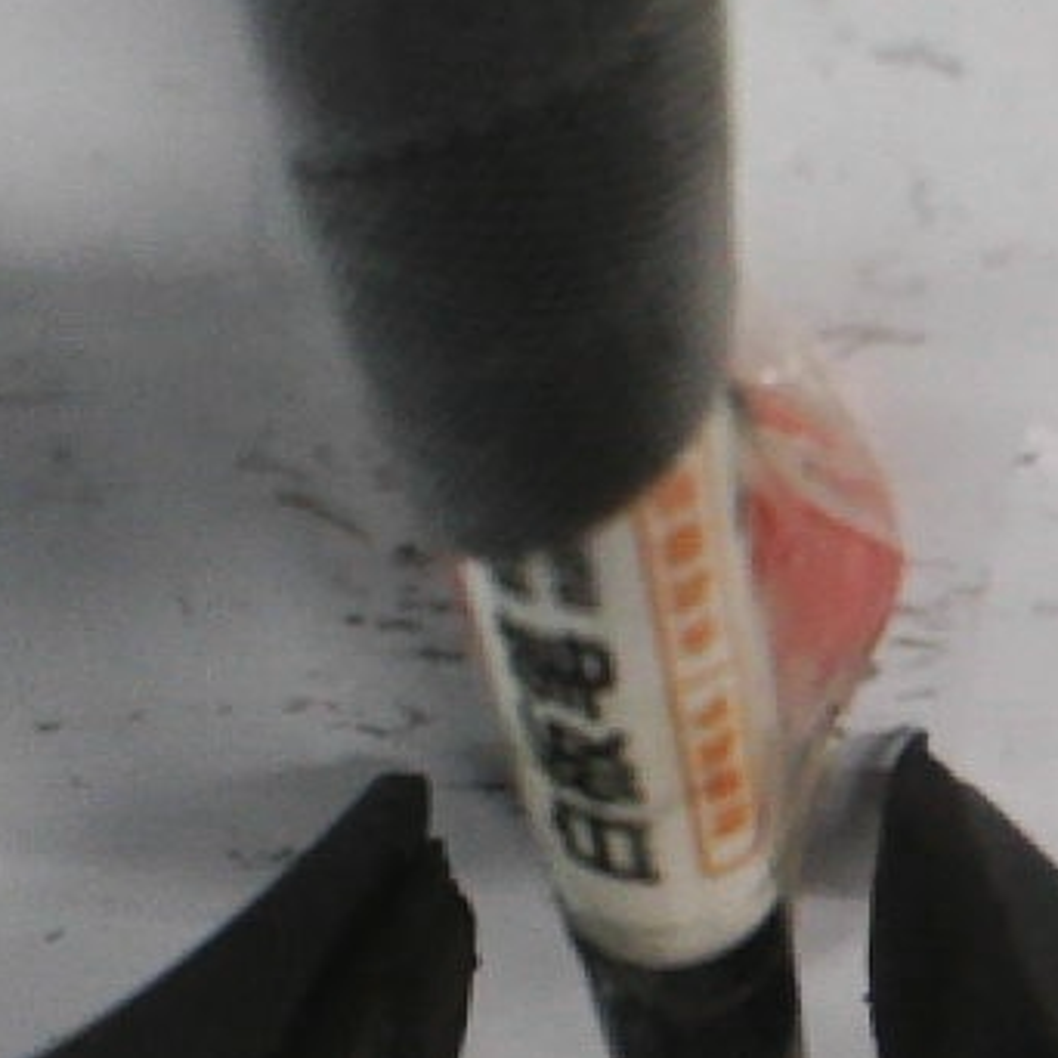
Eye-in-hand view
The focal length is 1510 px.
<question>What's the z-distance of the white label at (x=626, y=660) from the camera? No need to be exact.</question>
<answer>8 cm</answer>
